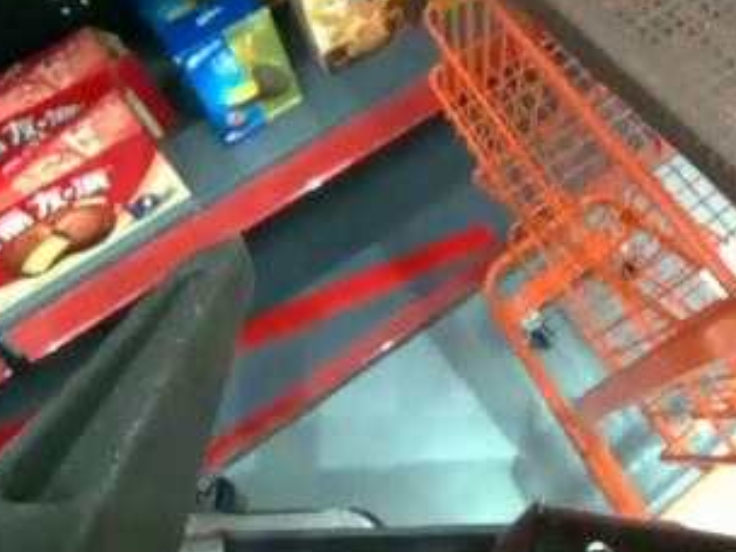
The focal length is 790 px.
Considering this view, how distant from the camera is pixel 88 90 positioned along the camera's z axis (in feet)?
2.352

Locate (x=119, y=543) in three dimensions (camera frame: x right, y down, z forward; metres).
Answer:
(-0.024, 0.027, 0.084)

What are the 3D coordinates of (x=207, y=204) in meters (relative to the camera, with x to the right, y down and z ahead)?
(-0.147, -0.067, 0.786)

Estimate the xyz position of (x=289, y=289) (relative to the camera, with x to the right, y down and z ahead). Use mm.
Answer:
(-99, 18, 1078)

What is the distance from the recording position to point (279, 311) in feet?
3.569

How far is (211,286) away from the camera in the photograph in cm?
11.1

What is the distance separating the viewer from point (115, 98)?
711 millimetres

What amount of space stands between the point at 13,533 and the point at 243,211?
740 mm

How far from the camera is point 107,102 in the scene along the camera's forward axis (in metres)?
0.709

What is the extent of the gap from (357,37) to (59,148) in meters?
0.296

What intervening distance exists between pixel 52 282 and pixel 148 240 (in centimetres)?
8.9

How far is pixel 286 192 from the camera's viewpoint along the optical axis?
81.4 centimetres

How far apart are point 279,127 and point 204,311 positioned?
2.345 feet

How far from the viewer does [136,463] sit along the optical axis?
88 mm

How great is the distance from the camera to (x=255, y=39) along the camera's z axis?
2.379ft

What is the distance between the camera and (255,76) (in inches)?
29.63
